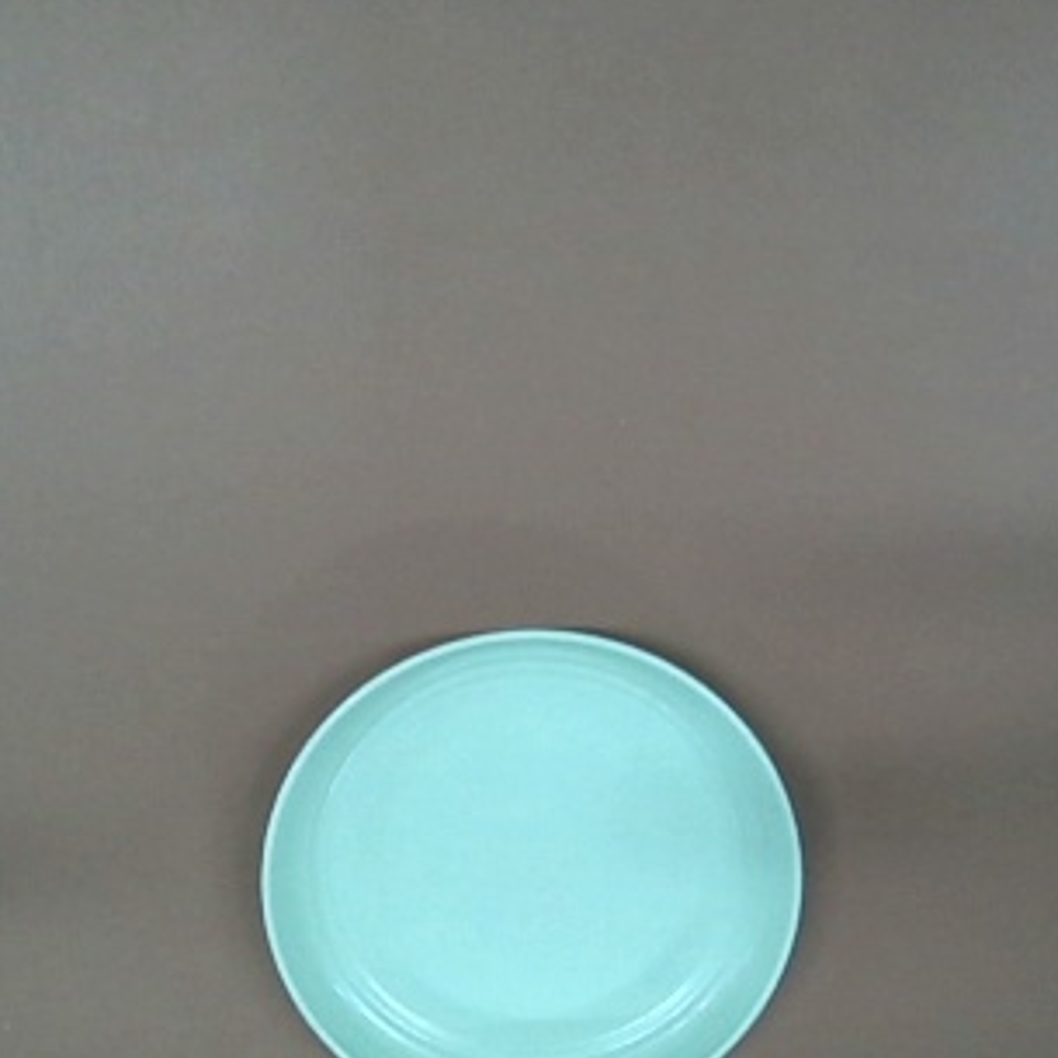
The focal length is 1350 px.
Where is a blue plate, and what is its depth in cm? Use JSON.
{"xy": [532, 875], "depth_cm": 51.4}
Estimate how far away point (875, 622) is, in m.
0.497
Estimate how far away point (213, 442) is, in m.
0.474
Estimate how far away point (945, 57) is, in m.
0.448
